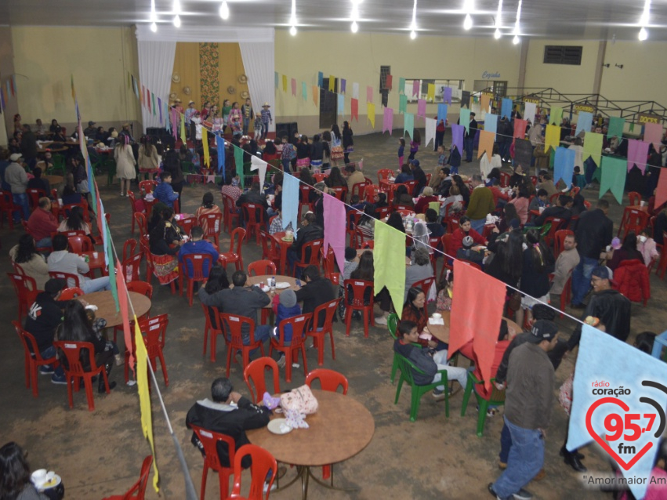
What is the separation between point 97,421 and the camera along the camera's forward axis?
6.04 m

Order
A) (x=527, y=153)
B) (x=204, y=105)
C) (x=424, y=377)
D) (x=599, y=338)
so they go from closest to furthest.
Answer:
(x=599, y=338) → (x=424, y=377) → (x=527, y=153) → (x=204, y=105)

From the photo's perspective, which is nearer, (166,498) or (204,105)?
(166,498)

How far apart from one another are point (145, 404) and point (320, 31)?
19.3 meters

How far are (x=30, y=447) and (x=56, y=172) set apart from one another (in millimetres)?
11939

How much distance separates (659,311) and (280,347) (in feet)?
19.0

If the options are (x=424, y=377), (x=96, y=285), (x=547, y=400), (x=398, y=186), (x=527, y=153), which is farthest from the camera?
(x=527, y=153)

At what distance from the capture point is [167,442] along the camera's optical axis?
577 centimetres

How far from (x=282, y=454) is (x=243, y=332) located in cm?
233

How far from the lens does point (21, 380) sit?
673 centimetres

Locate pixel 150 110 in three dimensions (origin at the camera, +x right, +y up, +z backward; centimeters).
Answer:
(-559, 424, -1858)

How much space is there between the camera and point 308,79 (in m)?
22.1

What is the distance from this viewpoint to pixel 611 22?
11.6m

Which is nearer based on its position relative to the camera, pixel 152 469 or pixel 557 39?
pixel 152 469

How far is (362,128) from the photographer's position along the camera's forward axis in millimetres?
23738

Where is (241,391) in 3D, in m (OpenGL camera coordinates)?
(-1.01, -1.55, -6.68)

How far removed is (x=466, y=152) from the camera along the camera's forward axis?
1952 centimetres

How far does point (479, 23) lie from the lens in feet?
44.5

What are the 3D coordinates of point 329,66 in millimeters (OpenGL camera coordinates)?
(-146, 6721, -22375)

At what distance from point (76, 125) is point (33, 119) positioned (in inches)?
49.7

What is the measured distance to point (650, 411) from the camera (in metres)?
3.32

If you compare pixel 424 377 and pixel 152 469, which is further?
pixel 424 377

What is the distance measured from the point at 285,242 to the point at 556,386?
4.26 meters
